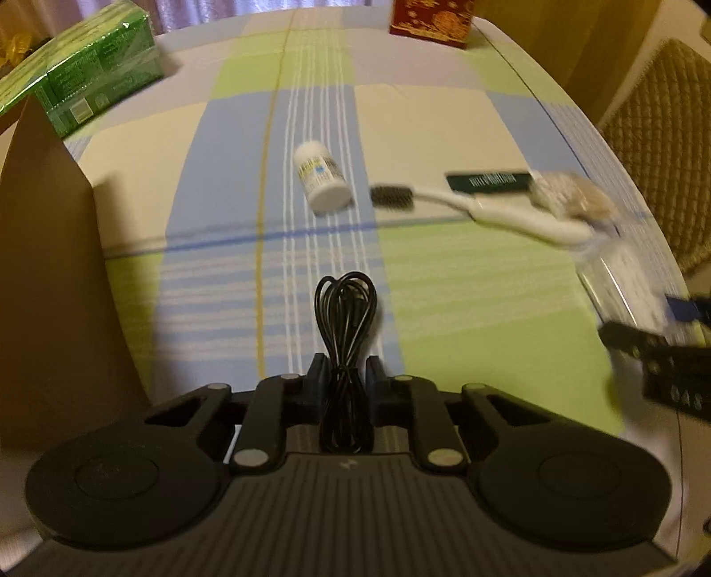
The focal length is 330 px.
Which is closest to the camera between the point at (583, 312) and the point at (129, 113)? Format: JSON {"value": "point at (583, 312)"}
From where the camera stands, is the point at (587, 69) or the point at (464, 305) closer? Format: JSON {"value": "point at (464, 305)"}
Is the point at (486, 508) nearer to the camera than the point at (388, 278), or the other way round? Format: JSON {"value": "point at (486, 508)"}
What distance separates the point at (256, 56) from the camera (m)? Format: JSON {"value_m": 0.311}
